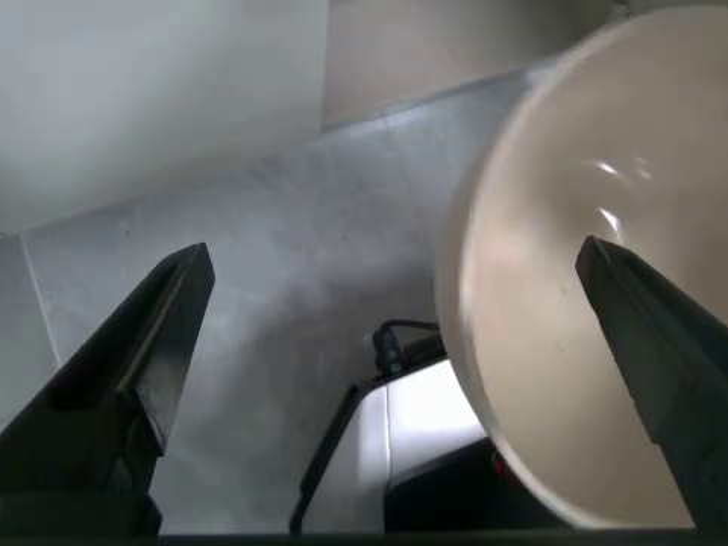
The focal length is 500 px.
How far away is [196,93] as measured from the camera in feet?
1.36

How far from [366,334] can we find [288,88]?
36.1 cm

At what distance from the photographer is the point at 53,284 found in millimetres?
617

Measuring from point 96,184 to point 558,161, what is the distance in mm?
501

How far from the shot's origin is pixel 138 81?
1.202 ft

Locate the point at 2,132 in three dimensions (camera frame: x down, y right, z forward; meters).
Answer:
(-0.105, -0.271, 0.365)

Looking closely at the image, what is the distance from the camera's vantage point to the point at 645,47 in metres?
0.13

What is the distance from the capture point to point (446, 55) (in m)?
0.63

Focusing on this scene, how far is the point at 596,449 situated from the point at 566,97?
0.349 feet

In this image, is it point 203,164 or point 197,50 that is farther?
point 203,164

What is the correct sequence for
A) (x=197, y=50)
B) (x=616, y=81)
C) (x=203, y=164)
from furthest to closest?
(x=203, y=164) → (x=197, y=50) → (x=616, y=81)

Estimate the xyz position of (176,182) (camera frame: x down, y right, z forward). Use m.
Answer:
(-0.110, -0.230, 0.603)

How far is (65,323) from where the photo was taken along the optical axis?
24.29 inches

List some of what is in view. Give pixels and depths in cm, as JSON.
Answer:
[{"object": "floor", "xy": [257, 241], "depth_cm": 68.4}]

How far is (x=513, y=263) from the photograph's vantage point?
0.17 m

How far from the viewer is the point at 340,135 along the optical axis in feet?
2.39

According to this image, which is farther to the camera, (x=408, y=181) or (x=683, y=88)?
(x=408, y=181)

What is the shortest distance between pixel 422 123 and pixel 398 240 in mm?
187
